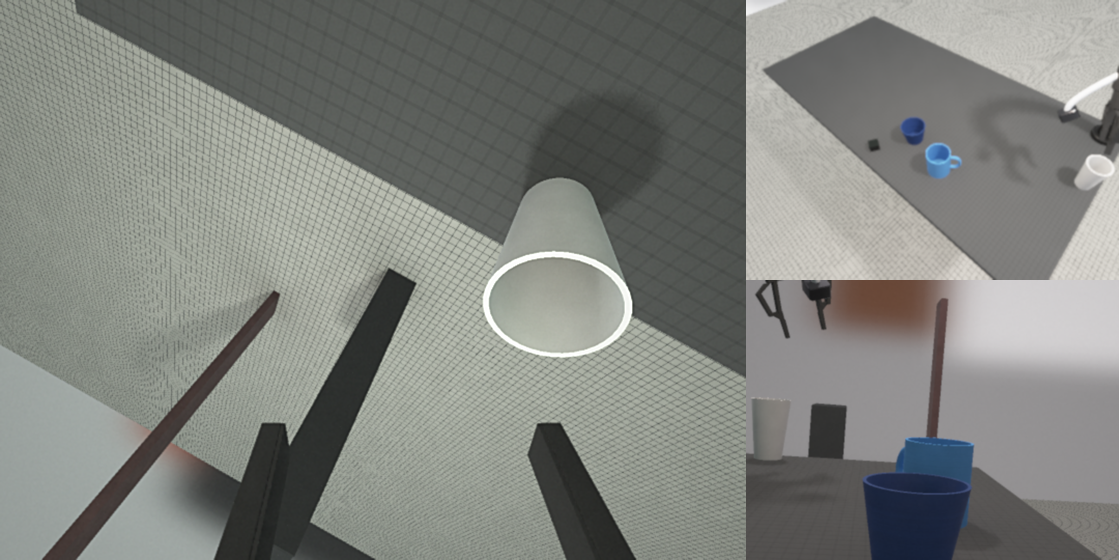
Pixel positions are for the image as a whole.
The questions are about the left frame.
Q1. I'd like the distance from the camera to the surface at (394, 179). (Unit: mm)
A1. Somewhere near 332 mm.

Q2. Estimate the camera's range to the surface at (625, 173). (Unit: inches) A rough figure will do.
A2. It's 11 in away.

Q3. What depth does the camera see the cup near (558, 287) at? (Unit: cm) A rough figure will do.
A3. Roughly 27 cm from the viewpoint.

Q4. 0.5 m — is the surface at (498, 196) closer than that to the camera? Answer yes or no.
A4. Yes.

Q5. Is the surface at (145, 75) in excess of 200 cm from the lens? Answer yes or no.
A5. No.

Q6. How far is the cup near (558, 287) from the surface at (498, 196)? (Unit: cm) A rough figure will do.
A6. It comes to 8 cm.

